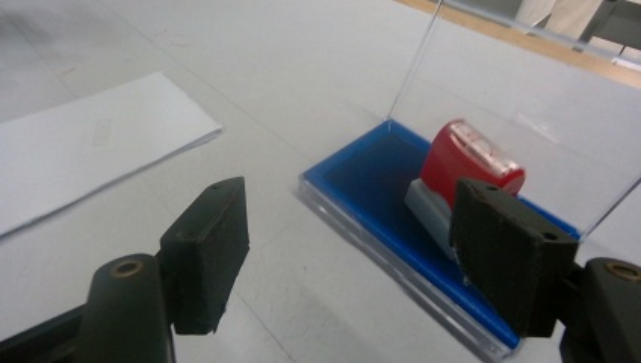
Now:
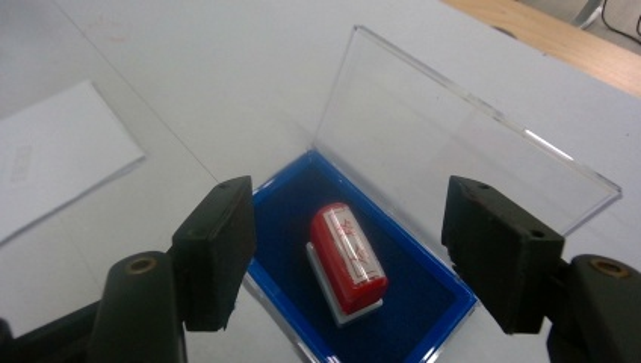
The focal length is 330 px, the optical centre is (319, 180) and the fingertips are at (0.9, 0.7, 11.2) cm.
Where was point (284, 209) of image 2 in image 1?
[374, 164]
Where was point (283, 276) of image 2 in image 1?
[384, 216]
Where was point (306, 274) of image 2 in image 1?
[407, 215]
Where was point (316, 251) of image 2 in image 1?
[425, 183]
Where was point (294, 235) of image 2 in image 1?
[388, 184]
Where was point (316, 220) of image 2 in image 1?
[435, 142]
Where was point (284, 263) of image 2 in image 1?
[384, 206]
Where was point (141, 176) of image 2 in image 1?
[220, 144]
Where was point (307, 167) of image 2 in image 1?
[386, 134]
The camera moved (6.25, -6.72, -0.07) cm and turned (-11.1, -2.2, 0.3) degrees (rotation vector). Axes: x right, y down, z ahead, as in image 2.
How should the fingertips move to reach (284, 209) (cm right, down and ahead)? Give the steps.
Same point in image 1: (374, 164)
Lens distortion: small
Corrected for the turn = (374, 164) rotated by (11.1, 2.2, -0.3) degrees = (389, 98)
Disparity in y = 98 - 209 = -111 px
Pixels from centre = 98 - 180 = -82 px
Depth = (focal length * move down - pixels from centre * move ahead) / disparity = (330 * (-6.72) - (-82) * (-0.07)) / (-111) = (-2217.6 - 5.74) / (-111) = -2223.34 / (-111) = 20.0 cm
Right of the camera = (x - centre x) * depth / focal length = (284 - 319) * 20.0 / 330 = -2.1 cm
Down from the camera = (y - centre y) * depth / focal length = (209 - 180) * 20.0 / 330 = 1.8 cm
From the fingertips = (right, down, depth) - fingertips = (-2.1, 1.8, 20.0) - (0.9, 0.7, 11.2) = (-3.0, 1.1, 8.8) cm
Between the fingers? no
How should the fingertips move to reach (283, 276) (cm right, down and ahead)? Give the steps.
Same point in image 1: (384, 216)
Lens distortion: small
Corrected for the turn = (384, 216) rotated by (11.1, 2.2, -0.3) degrees = (397, 152)
Disparity in y = 152 - 276 = -124 px
Pixels from centre = 152 - 180 = -28 px
Depth = (focal length * move down - pixels from centre * move ahead) / disparity = (330 * (-6.72) - (-28) * (-0.07)) / (-124) = (-2217.6 - 1.96) / (-124) = -2219.56 / (-124) = 17.9 cm
Right of the camera = (x - centre x) * depth / focal length = (283 - 319) * 17.9 / 330 = -2.0 cm
Down from the camera = (y - centre y) * depth / focal length = (276 - 180) * 17.9 / 330 = 5.2 cm
From the fingertips = (right, down, depth) - fingertips = (-2.0, 5.2, 17.9) - (0.9, 0.7, 11.2) = (-2.9, 4.5, 6.7) cm
Between the fingers? no
